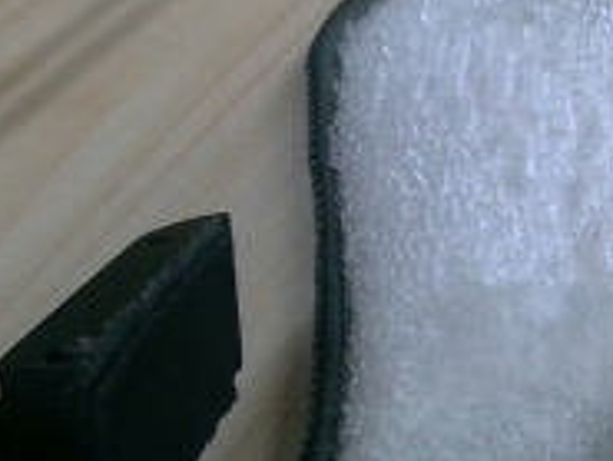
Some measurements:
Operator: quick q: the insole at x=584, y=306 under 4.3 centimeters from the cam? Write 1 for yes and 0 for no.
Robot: 0
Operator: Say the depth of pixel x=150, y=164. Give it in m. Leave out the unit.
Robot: 0.137
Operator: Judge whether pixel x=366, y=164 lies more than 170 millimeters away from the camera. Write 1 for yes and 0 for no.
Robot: 0
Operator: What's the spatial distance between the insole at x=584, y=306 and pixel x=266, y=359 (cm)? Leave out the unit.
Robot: 5.2
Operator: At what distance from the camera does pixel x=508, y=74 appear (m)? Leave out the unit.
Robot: 0.118
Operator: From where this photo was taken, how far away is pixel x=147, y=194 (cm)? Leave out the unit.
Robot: 13.4
